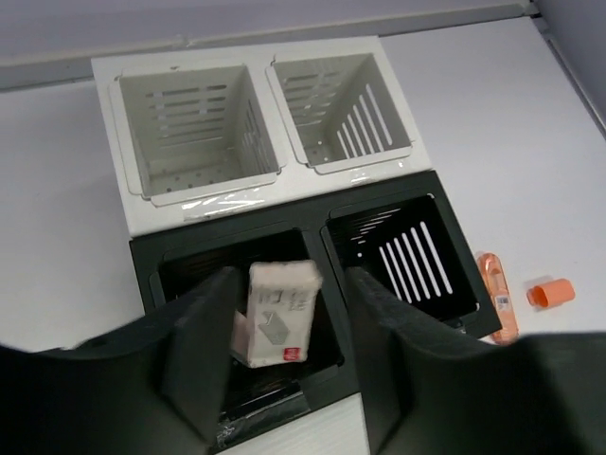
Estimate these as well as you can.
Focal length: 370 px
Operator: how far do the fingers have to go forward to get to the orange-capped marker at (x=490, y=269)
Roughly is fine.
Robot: approx. 5 in
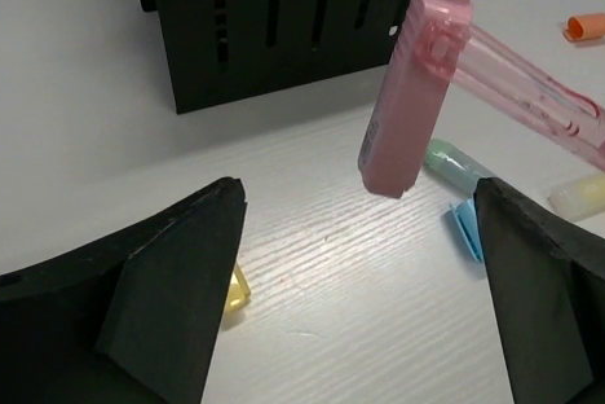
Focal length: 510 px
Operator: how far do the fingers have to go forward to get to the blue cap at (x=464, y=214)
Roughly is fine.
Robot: approx. 3 in
